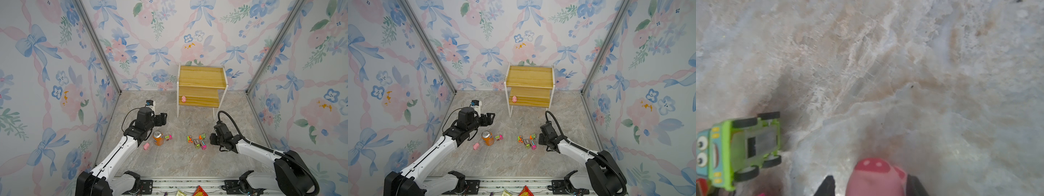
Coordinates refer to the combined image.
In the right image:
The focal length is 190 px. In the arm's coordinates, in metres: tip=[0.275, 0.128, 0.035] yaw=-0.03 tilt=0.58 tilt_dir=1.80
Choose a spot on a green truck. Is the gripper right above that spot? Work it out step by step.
Green truck: at (739, 146)
Spot straight below the gripper: (868, 186)
Gap right in the image ≈ -0.061 m
Gap up in the image ≈ 0.019 m
Image right, in the arm's axes = (cos(yaw), sin(yaw)) = (cos(-0.03), sin(-0.03)) = (1.000, -0.030)
Image up, in the arm's axes = (-sin(yaw), cos(yaw)) = (0.030, 1.000)
Move = gap right · image right + gap up · image up = -0.061 · (1.000, -0.030) + 0.019 · (0.030, 1.000) = (-0.060, 0.021) m
Goal = tip + move = (0.275, 0.128) + (-0.060, 0.021) = (0.215, 0.149) m
Length of the move = √((-0.060)² + 0.021²) = 0.064 m
Lined up (within 0.02 m)? 0.064 ≥ 0.02, so no
